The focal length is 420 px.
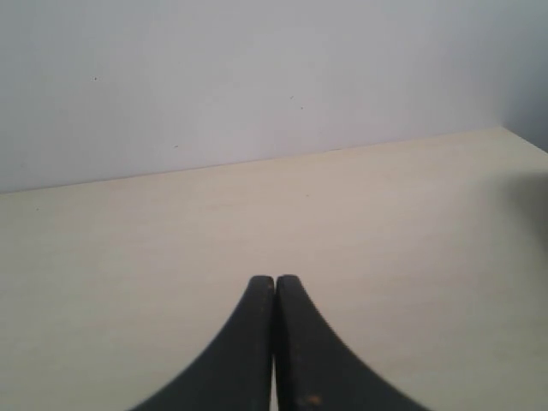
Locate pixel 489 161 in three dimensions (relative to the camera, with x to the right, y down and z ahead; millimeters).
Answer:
(301, -39, 593)

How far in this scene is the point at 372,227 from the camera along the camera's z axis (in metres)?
0.49

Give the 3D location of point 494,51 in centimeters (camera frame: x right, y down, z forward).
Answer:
(32.6, -20.2, 62.6)

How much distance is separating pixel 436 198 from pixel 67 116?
53.0 cm

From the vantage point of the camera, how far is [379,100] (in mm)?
653

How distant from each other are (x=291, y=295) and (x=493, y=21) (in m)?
0.65

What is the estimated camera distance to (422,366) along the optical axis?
32.4 cm

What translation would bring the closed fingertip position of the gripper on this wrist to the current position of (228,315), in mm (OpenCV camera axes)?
(-41, 85, 272)

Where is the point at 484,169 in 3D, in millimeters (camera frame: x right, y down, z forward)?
(285, -27, 575)

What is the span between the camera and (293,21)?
584 mm

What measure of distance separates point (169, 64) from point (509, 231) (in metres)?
0.48

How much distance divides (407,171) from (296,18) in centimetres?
26.2

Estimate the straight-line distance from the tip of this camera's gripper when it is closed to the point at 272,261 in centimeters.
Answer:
33.7

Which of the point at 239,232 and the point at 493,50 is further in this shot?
the point at 493,50

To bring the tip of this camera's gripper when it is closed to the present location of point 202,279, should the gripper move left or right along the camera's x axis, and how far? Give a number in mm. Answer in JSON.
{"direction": "left", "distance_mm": 73}

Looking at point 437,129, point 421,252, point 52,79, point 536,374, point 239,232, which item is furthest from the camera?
point 437,129

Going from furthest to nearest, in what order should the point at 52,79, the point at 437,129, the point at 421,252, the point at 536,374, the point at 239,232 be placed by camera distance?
1. the point at 437,129
2. the point at 52,79
3. the point at 239,232
4. the point at 421,252
5. the point at 536,374

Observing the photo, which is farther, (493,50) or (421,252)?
(493,50)

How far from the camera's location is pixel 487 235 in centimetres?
44.9

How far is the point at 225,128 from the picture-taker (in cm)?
65.6

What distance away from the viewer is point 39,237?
55.6 cm

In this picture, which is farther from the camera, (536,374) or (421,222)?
(421,222)

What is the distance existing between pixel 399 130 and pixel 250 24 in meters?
0.29

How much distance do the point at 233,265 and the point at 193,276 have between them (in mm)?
43

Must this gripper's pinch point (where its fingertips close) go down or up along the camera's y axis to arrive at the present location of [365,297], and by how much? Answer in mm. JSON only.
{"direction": "down", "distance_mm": 68}

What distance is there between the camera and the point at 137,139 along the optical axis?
656mm

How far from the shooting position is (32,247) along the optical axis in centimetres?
53.9
